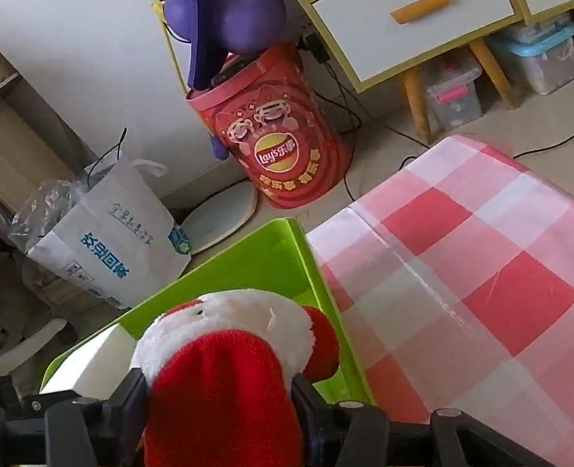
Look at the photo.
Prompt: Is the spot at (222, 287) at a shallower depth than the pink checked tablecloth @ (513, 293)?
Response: nope

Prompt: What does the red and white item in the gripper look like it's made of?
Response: It looks like soft, fuzzy plush fabric.

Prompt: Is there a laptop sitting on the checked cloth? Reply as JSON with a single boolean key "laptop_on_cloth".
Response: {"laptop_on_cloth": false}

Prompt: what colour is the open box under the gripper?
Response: lime green

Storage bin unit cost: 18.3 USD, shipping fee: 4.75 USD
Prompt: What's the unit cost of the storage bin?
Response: 18.3 USD

